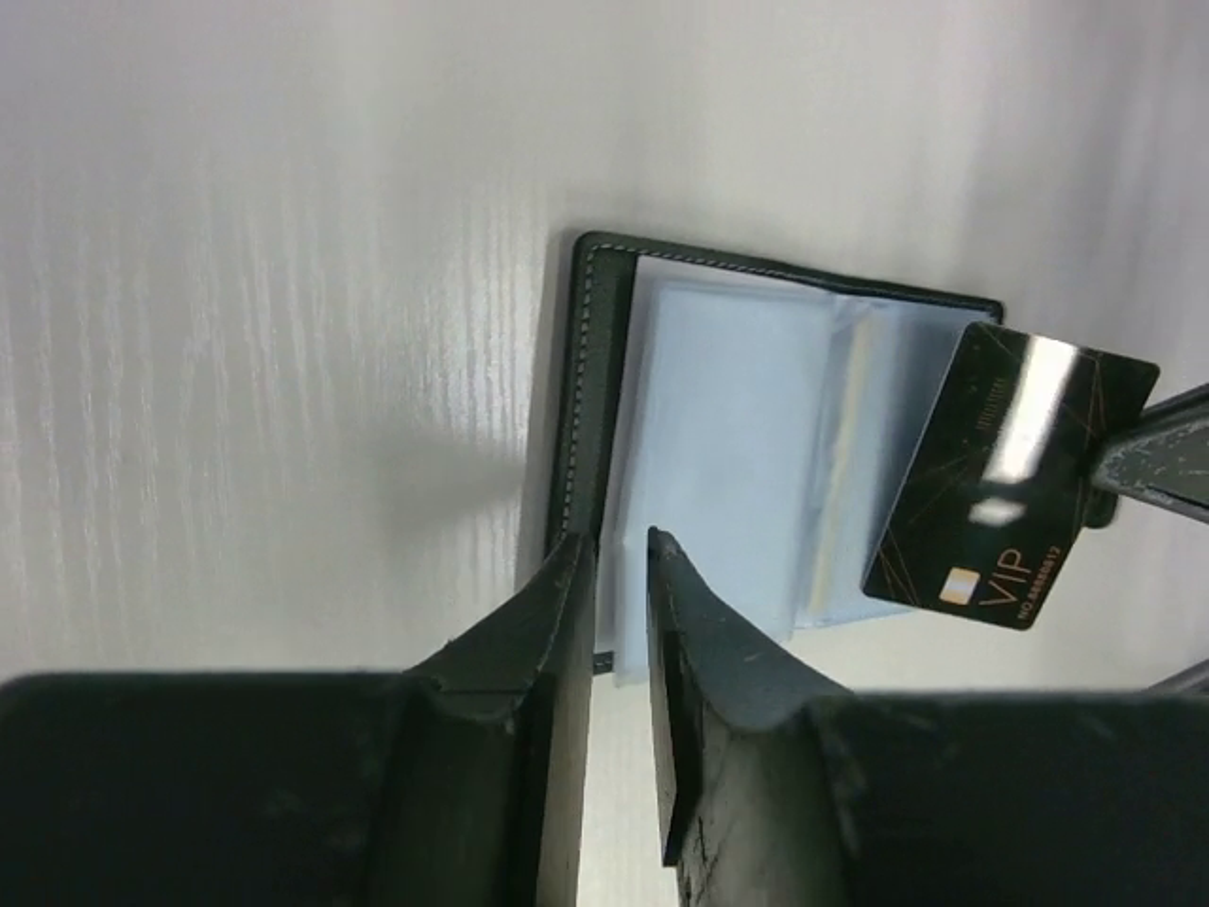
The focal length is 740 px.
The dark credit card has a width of 4.9cm.
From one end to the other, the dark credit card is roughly 8.5cm.
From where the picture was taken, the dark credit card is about 21.8cm away.
